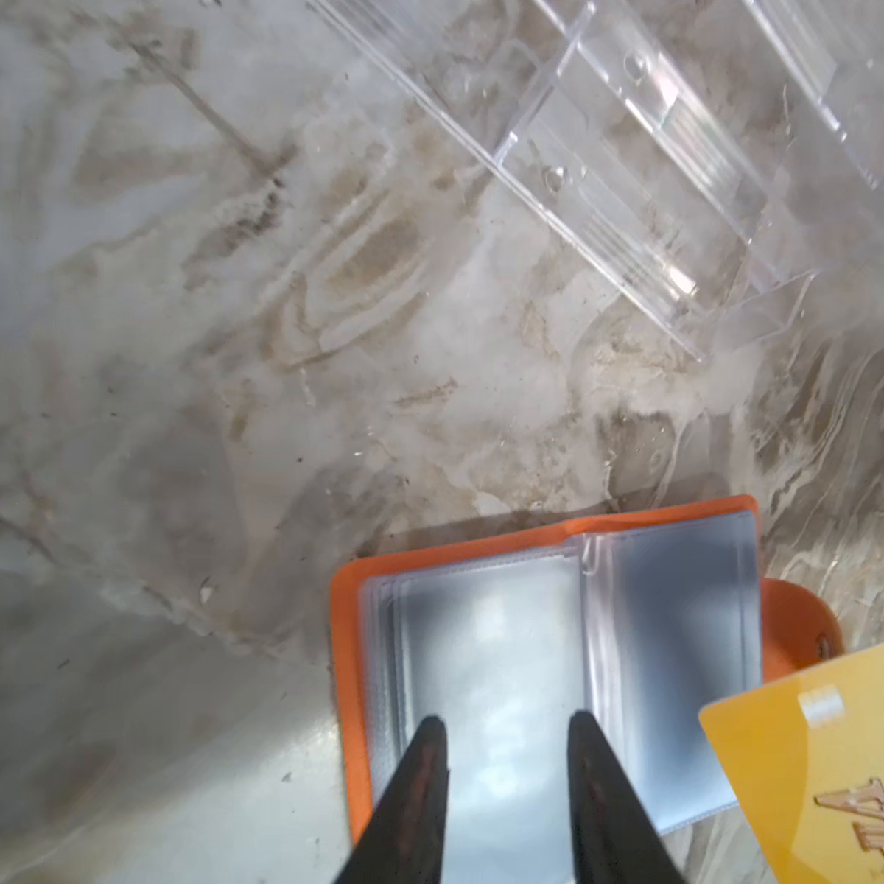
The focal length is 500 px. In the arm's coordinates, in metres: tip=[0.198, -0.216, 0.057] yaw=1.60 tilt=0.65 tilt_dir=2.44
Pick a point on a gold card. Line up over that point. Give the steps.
Gold card: pixel (813, 741)
Where the gripper would land: (436, 678)
Gap right in the image ≈ 0.075 m
Gap up in the image ≈ -0.010 m
Image right, in the arm's axes = (cos(yaw), sin(yaw)) = (cos(1.60), sin(1.60)) = (-0.029, 1.000)
Image up, in the arm's axes = (-sin(yaw), cos(yaw)) = (-1.000, -0.029)
Move = gap right × image right + gap up × image up = 0.075 × (-0.029, 1.000) + (-0.010) × (-1.000, -0.029) = (0.008, 0.075) m
Goal = tip + move = (0.198, -0.216) + (0.008, 0.075) = (0.206, -0.141) m
Distance to move = √(0.008² + 0.075²) = 0.075 m
Lined up already (within 0.02 m)? 0.075 ≥ 0.02, so no
